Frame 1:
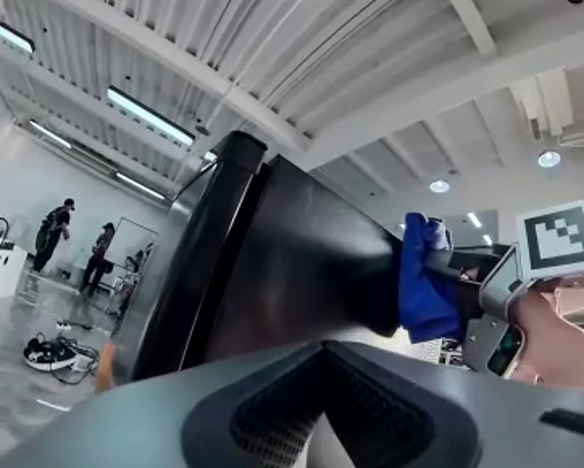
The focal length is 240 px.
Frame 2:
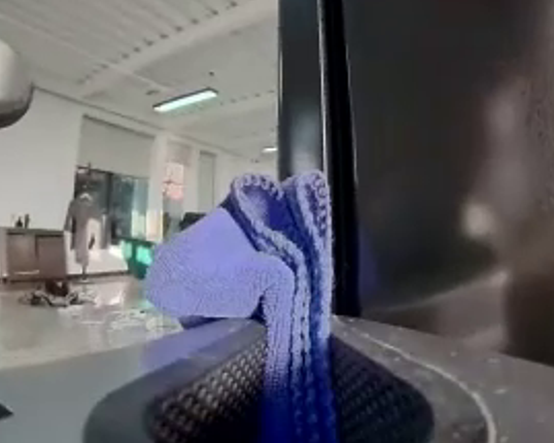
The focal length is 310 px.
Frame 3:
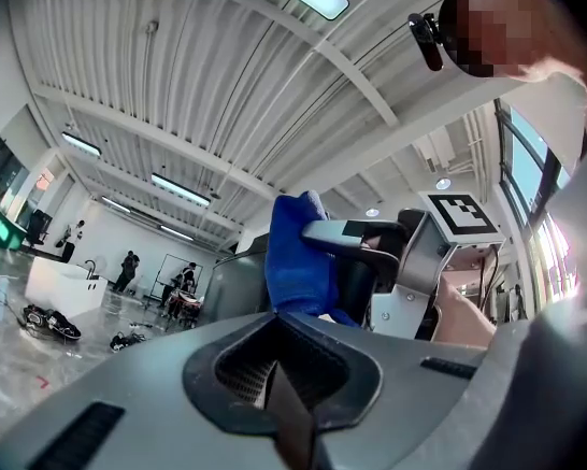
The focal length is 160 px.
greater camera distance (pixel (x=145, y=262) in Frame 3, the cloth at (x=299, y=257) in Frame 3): pixel (x=145, y=262) in Frame 3
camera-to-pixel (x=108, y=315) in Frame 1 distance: 12 feet
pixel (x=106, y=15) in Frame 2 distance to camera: 8 feet
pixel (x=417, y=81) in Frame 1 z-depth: 5 feet
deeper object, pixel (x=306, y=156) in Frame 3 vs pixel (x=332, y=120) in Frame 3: pixel (x=306, y=156) in Frame 3
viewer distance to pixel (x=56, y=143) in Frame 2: 13 feet
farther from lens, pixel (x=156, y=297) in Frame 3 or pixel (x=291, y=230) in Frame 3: pixel (x=156, y=297) in Frame 3
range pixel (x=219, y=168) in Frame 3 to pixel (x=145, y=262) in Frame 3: 13 feet
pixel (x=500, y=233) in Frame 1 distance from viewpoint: 15 feet
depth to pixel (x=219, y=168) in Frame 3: 7 feet
